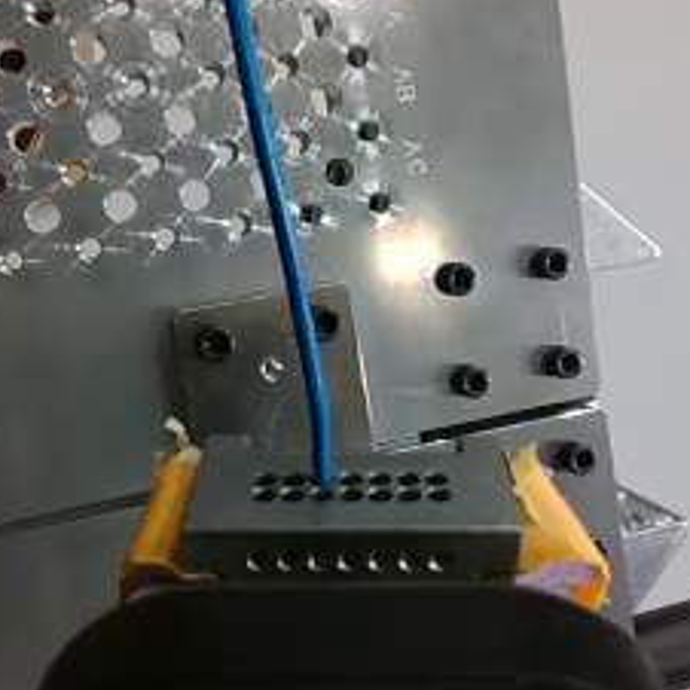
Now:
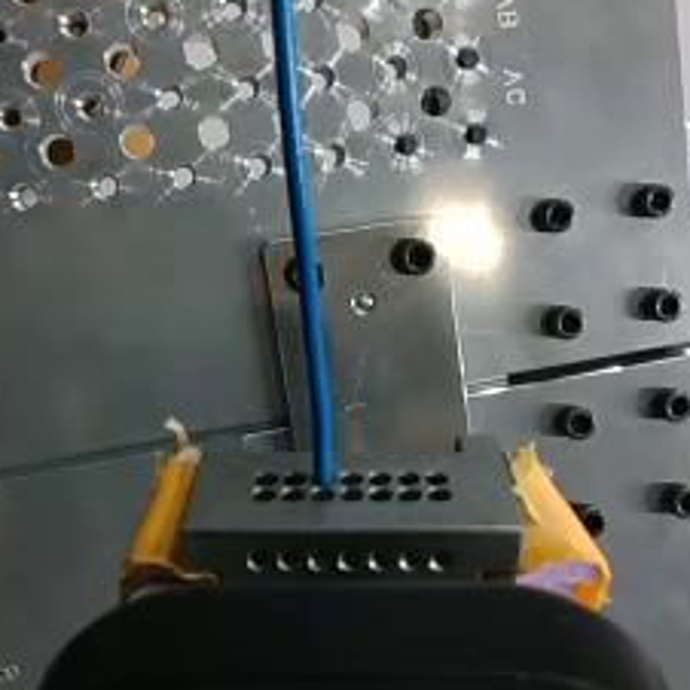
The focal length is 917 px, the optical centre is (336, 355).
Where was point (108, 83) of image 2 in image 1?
[12, 160]
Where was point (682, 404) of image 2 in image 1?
[586, 456]
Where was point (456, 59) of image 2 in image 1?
[357, 132]
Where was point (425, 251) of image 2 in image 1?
[333, 317]
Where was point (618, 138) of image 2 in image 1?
[516, 204]
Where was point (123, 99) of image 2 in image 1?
[28, 175]
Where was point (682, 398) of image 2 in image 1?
[586, 451]
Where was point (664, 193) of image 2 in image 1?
[560, 256]
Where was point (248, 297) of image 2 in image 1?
[158, 367]
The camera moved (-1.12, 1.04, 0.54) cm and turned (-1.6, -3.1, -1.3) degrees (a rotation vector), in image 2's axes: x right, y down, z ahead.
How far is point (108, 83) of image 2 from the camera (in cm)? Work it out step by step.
Same point in image 1: (12, 160)
Lens distortion: small
With the camera's turn undone = (12, 160) rotated by (1.6, 3.1, 1.3) degrees = (70, 130)
Shift in y = 130 − 83 = 47 px
Pixels from centre = 130 − 355 = -225 px
Depth = (focal length × move down − pixels from centre × move ahead) / shift = (917 × 1.04 − (-225) × 0.54) / 47 = (953.68 − (-121.5)) / 47 = 1075.18 / 47 = 22.9 cm
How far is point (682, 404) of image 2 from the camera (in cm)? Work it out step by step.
Same point in image 1: (586, 456)
Lens distortion: small
With the camera's turn undone = (586, 456) rotated by (1.6, 3.1, 1.3) degrees = (637, 438)
Shift in x = 637 − 682 = -45 px
Pixels from centre = 637 − 336 = 301 px
Depth = (focal length × move right − pixels from centre × move ahead) / shift = (917 × (-1.12) − 301 × 0.54) / (-45) = (-1027.04 − 162.54) / (-45) = -1189.58 / (-45) = 26.4 cm
